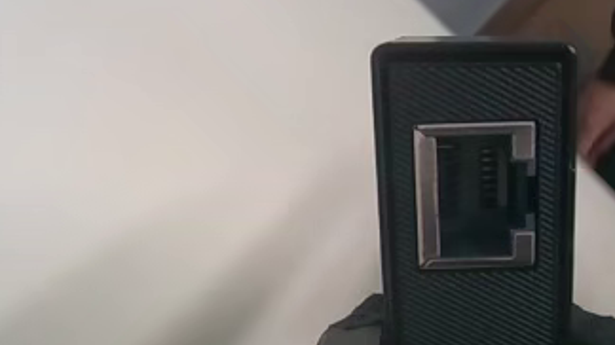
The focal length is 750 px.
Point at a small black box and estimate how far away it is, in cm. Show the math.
Location: (475, 112)
Opposite edges: (386, 300), (570, 300)
Apparent size = 570 − 386 = 184 px
Actual size ≈ 1.9 cm
Distance from the camera = focal length × actual size / apparent size = 750 × 1.9 / 184 = 7.7 cm
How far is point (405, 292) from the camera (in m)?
0.079
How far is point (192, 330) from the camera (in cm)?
23.0
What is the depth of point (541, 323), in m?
0.079
